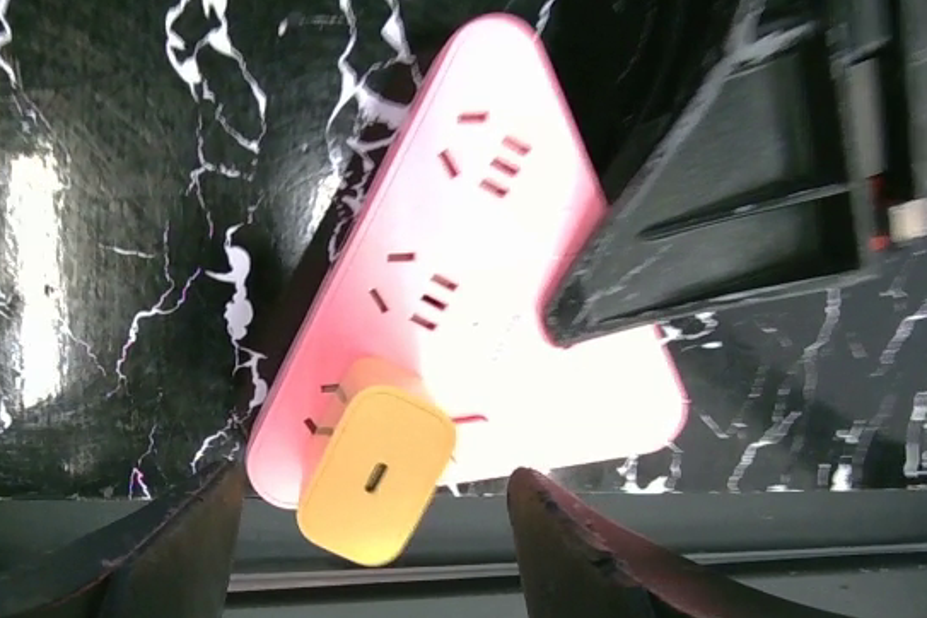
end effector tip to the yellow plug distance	12mm
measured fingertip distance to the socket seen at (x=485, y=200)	89mm
